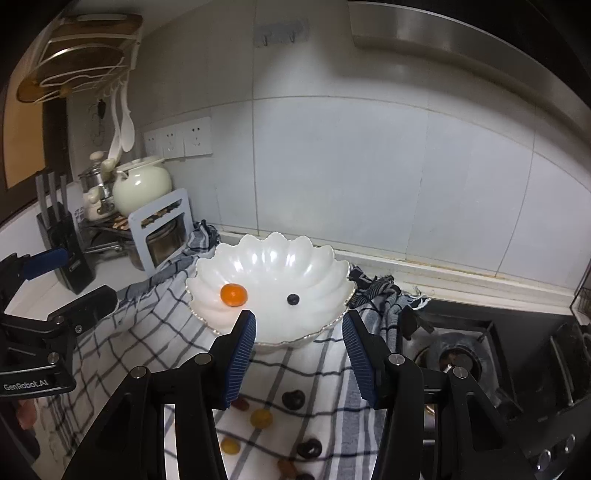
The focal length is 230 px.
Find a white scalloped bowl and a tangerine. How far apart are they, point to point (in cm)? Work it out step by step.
White scalloped bowl: pixel (273, 267), depth ≈ 47.0 cm
Tangerine: pixel (232, 294), depth ≈ 36.5 cm
Offset across the image ≈ 7.0 cm
Depth offset = 47.0 − 36.5 = 10.5 cm
Total distance = √(offset across the image² + depth offset²) = √(7.0² + 10.5²) = 12.6 cm
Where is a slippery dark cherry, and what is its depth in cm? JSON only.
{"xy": [294, 400], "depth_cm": 23.5}
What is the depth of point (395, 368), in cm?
6.9
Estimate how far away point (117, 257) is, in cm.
52.6
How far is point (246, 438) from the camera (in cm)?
20.0
